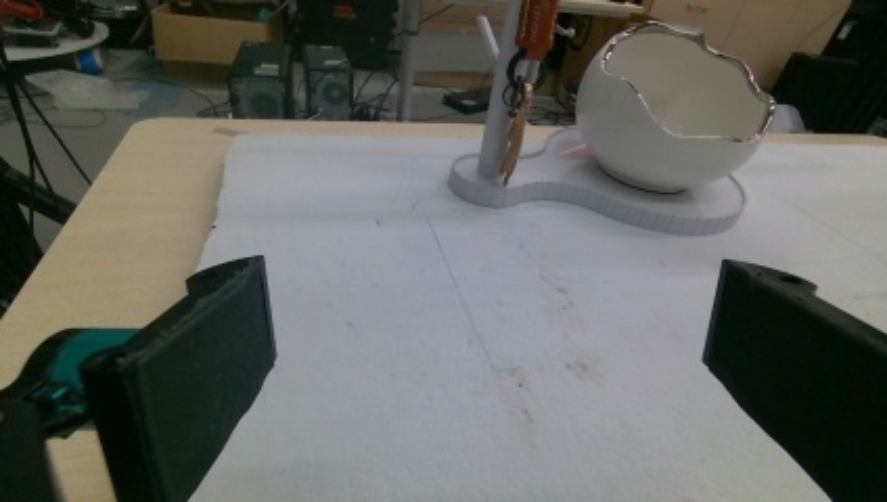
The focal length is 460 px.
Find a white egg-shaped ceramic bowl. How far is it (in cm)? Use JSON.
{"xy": [676, 109], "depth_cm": 38.5}
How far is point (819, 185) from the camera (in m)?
0.443
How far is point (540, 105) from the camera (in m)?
2.571
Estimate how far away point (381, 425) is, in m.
0.180
